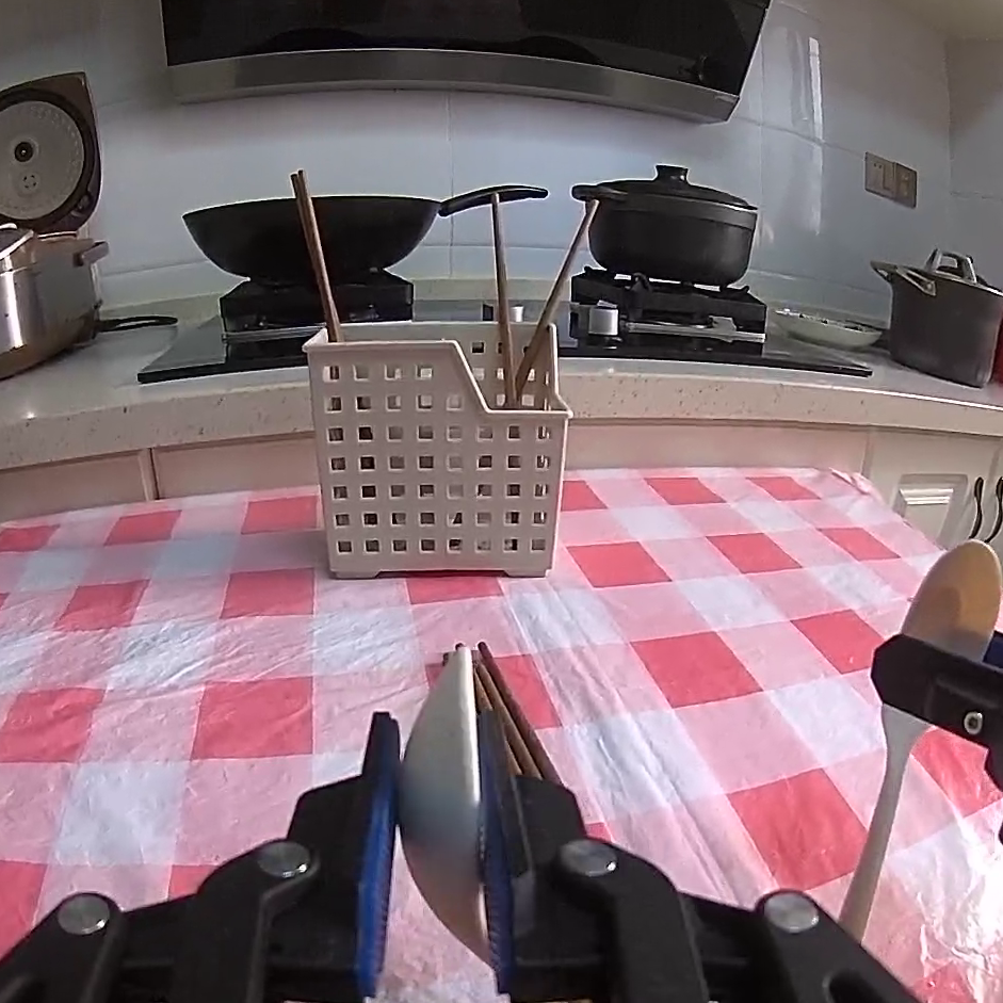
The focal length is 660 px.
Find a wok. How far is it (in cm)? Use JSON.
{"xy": [366, 229], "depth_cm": 62.5}
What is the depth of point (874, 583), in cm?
40.2
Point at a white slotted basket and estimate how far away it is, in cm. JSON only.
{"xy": [431, 480], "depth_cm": 38.0}
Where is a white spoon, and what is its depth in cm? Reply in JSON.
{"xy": [958, 599], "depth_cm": 14.0}
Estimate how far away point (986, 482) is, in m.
0.689
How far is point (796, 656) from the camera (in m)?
0.334
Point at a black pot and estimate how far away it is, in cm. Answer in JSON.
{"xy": [662, 229], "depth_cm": 68.0}
